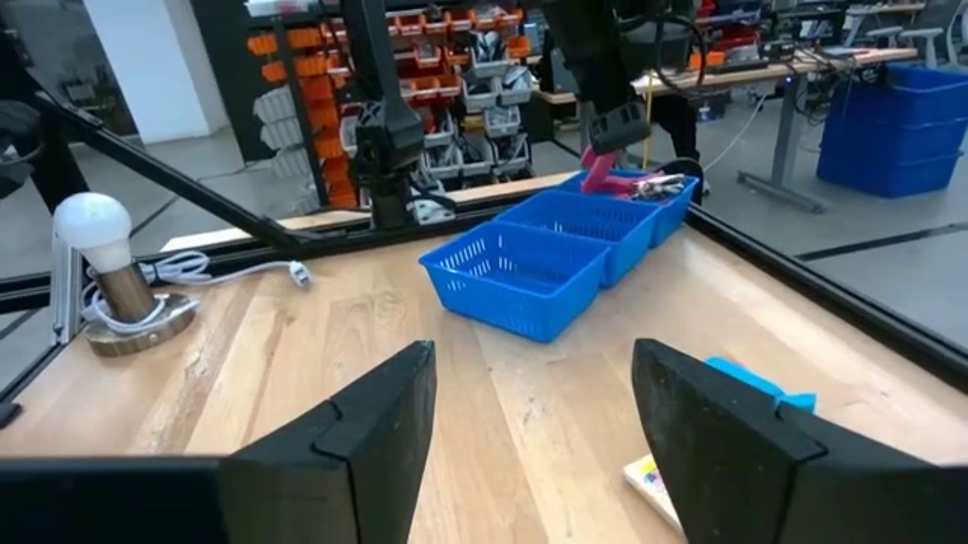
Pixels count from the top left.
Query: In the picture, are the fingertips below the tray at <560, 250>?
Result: Yes
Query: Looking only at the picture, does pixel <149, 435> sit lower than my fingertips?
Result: Yes
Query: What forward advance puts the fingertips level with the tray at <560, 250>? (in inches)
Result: About 14.3 inches
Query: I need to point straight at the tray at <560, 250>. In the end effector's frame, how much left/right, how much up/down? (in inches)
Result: Right: 2.4 inches, then down: 3.6 inches
